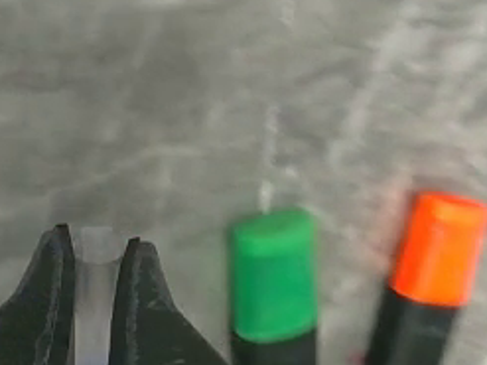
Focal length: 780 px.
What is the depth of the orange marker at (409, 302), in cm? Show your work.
True size: about 2.3 cm
Endpoints: (383, 294), (454, 317)
Size in the image = sqrt((454 - 383)^2 + (317 - 294)^2) = 75 px
Distance = focal length * true size / size in the image = 780 * 2.3 / 75 = 23.9 cm
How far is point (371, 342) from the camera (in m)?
0.255
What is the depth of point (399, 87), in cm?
23.8
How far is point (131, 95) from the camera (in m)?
0.205
